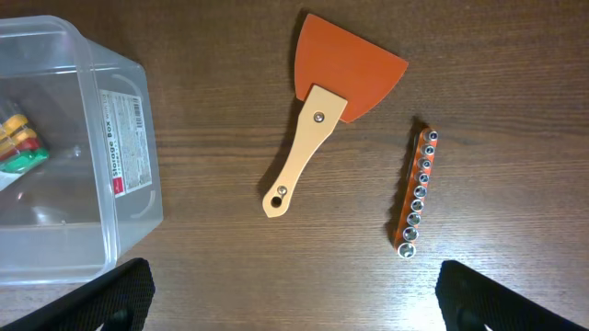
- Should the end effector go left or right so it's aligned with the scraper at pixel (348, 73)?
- right
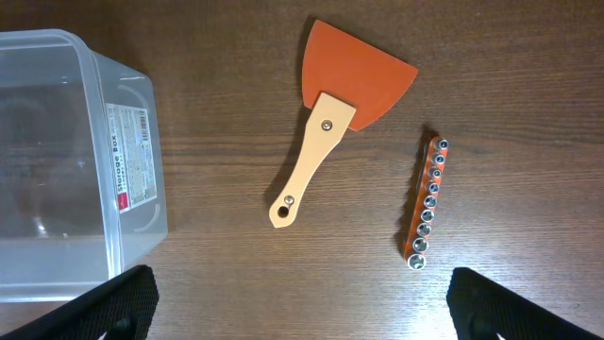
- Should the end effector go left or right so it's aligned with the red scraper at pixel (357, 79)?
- right
